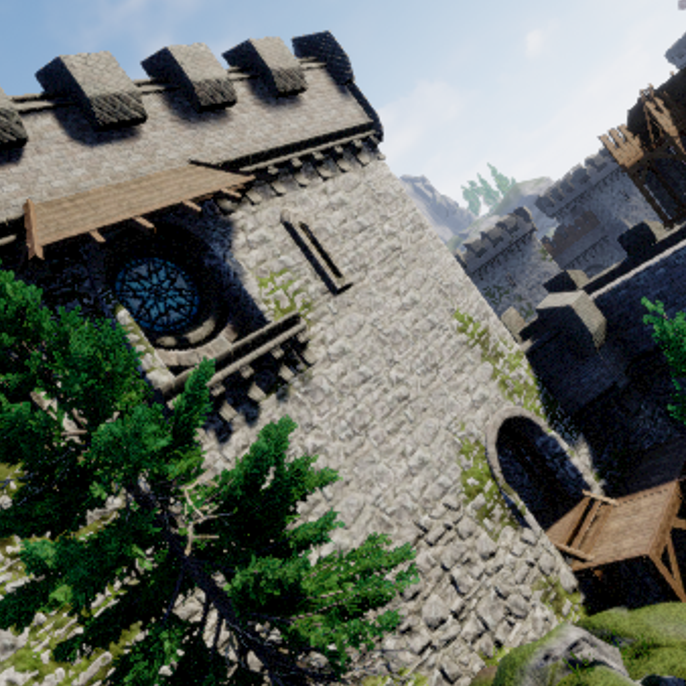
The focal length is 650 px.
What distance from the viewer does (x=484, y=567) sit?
52.6ft

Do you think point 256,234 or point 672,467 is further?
point 672,467

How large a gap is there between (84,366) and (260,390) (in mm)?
6719

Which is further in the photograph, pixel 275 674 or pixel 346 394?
pixel 346 394

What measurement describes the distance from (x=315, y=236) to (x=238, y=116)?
3968 mm

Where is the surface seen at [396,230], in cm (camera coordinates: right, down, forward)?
(176, -364, 2037)

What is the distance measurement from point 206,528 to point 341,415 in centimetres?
728

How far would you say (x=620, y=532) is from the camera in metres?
17.8

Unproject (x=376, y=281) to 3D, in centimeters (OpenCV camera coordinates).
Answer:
(103, -187, 1885)

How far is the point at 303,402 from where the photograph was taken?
15627 mm

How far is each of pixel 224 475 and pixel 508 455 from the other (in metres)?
14.2

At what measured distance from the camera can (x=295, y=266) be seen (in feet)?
56.8

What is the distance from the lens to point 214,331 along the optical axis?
15907 millimetres

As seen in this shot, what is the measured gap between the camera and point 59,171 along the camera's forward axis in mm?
14152

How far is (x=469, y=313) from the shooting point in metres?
20.7

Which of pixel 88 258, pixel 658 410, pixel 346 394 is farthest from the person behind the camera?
pixel 658 410

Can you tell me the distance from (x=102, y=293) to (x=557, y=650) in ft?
35.9

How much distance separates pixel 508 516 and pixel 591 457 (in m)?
4.93

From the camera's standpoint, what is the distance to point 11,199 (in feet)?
43.6

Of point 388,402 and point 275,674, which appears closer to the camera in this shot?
point 275,674

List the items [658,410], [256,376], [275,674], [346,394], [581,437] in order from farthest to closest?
[658,410]
[581,437]
[346,394]
[256,376]
[275,674]

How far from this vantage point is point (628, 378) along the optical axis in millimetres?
22059

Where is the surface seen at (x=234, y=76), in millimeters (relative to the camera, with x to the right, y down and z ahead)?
(-3080, -7741, 18488)
